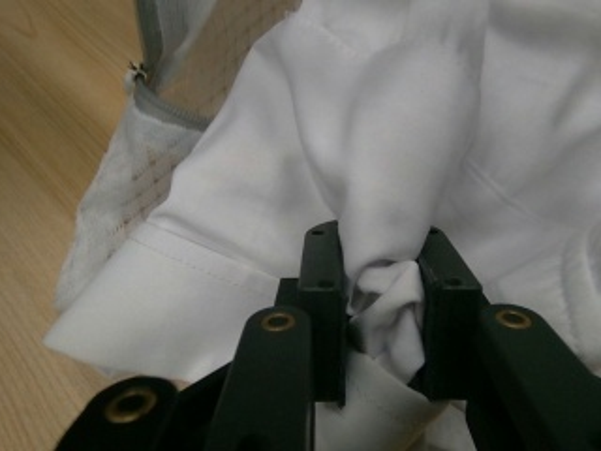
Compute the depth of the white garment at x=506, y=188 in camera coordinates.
129 mm
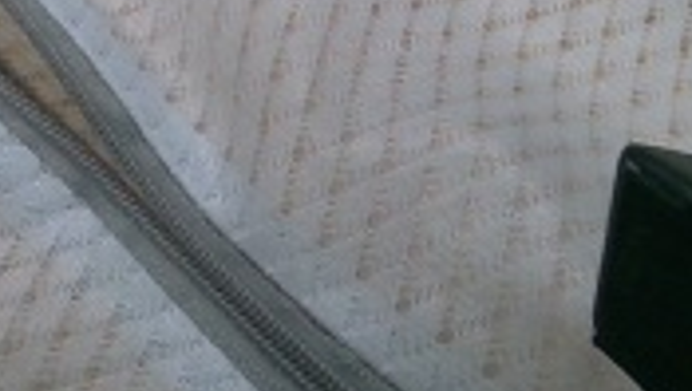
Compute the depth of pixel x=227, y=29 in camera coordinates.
135 mm
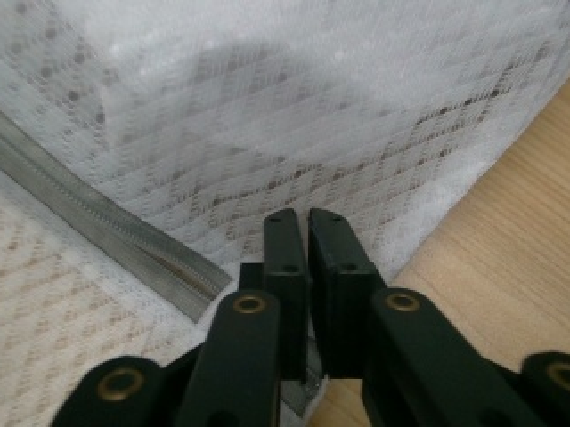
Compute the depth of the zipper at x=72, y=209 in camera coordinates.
103 mm
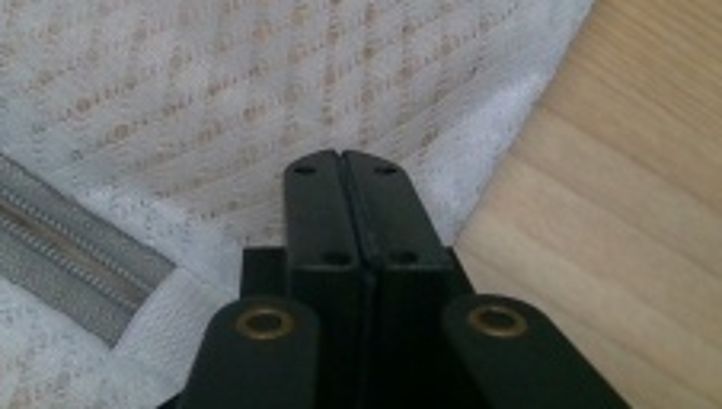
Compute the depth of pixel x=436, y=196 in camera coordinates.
141 mm
